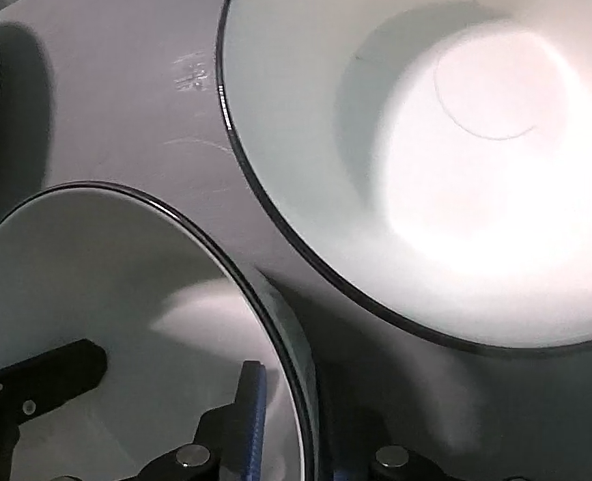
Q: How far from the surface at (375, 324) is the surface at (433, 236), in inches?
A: Measured in 3D, the distance from the surface at (433, 236) to the surface at (375, 324) is 1.2 in.
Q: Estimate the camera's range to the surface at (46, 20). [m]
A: The estimated depth of the surface at (46, 20) from the camera is 0.169 m.
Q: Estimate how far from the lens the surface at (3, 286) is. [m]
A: Looking through the camera, the surface at (3, 286) is about 0.105 m away.
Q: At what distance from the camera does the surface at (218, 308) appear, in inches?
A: The surface at (218, 308) lies at roughly 5.3 in from the camera.
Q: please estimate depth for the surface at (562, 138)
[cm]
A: Along the camera's viewing axis, the surface at (562, 138) is 10.1 cm out.
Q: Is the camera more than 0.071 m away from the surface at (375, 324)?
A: yes
